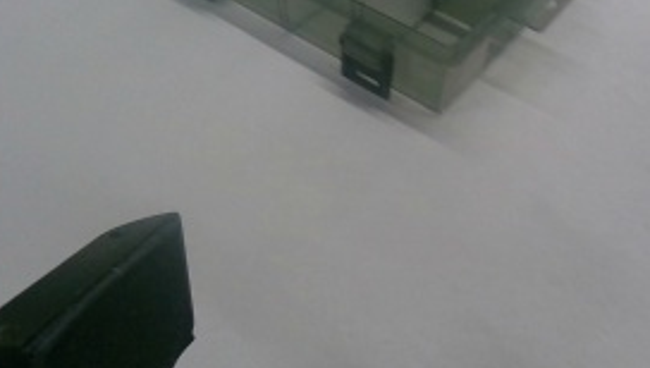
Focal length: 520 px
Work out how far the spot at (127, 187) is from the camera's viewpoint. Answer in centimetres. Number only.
23.2
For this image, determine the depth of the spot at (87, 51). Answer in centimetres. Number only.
28.4
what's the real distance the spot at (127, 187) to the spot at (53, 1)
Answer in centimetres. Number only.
14.3
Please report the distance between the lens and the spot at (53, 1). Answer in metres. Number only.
0.310
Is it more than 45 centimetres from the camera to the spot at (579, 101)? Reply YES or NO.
NO.
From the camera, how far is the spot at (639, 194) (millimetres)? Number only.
208
